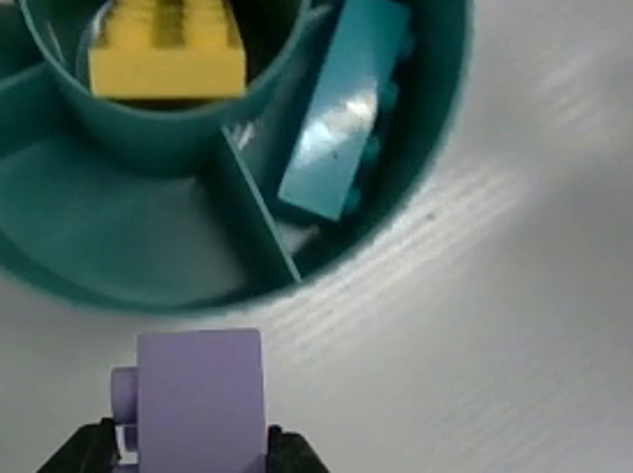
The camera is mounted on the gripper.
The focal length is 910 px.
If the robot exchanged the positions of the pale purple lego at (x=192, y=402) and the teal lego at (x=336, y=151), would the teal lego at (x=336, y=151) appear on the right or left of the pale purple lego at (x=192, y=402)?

Left.

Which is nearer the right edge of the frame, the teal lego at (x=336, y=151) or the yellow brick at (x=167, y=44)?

The teal lego.

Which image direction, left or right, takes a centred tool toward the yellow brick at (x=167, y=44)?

Left.

